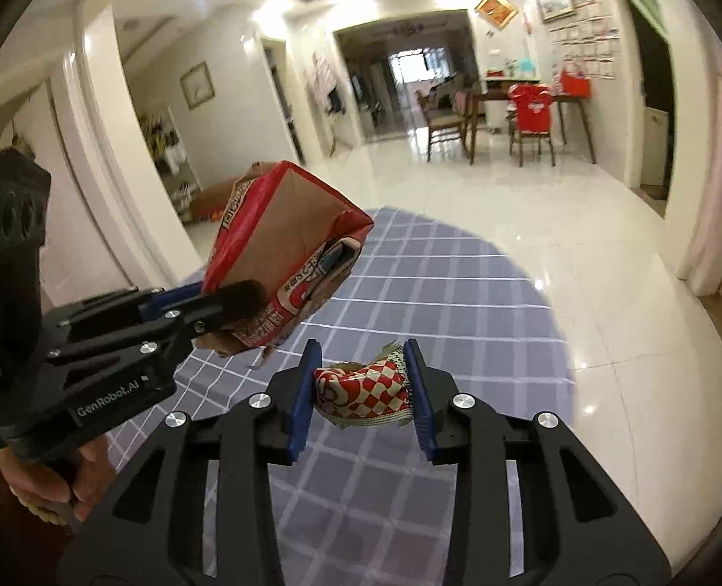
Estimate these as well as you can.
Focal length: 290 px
**Locate a dark wooden dining table and estimate the distance from the camera (meters).**
(491, 97), 2.00 metres

**In this picture, how far from the camera is the blue-grey cloth seen at (454, 287)?**
0.27 metres

